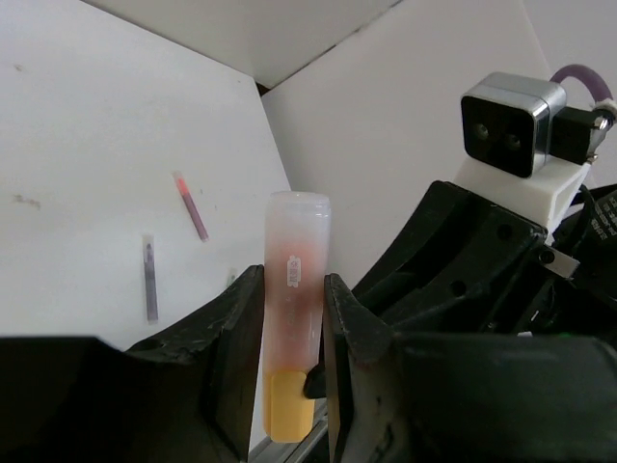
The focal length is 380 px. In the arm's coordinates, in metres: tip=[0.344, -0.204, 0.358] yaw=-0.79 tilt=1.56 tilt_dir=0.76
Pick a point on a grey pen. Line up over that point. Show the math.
Grey pen: at (148, 280)
Where the gripper would land: (293, 277)
Offset right in the picture ≈ 0.122 m (measured in the arm's xy plane; from this camera angle, the point appears left of the landing spot)
Offset up in the picture ≈ 0.174 m
Picture right, in the arm's axes = (cos(yaw), sin(yaw)) = (cos(-0.79), sin(-0.79)) = (0.704, -0.710)
Picture up, in the arm's axes = (-sin(yaw), cos(yaw)) = (0.710, 0.704)
Move = offset right × picture right + offset up × picture up = 0.122 × (0.704, -0.710) + 0.174 × (0.710, 0.704) = (0.209, 0.036) m
Target = tip + move = (0.344, -0.204) + (0.209, 0.036) = (0.553, -0.168) m
Length of the move = √(0.209² + 0.036²) = 0.212 m
Already lined up (within 0.02 m)? 0.212 ≥ 0.02, so no
